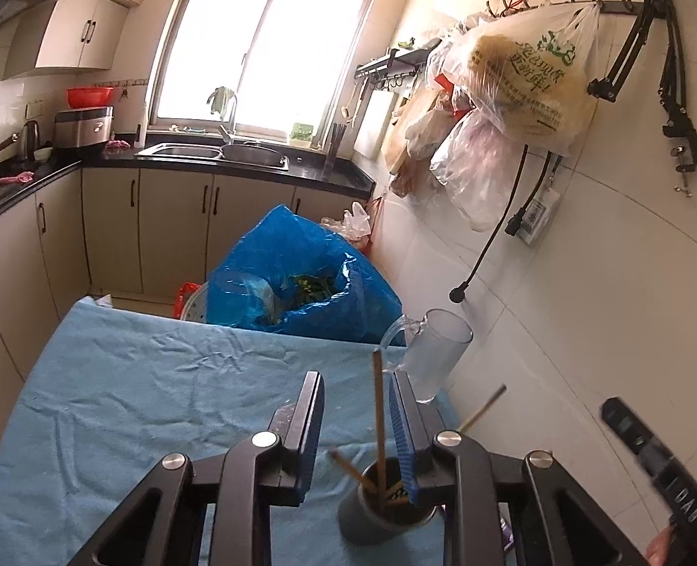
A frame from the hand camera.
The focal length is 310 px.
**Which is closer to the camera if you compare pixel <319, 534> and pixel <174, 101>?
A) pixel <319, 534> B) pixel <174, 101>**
A

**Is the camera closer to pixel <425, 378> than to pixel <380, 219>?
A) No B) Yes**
B

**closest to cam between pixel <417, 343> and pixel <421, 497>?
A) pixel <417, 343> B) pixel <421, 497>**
B

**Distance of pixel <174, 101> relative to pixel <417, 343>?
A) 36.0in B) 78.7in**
B

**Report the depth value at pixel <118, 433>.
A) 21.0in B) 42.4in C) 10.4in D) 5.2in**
C

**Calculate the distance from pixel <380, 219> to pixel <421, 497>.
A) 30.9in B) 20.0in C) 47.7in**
C

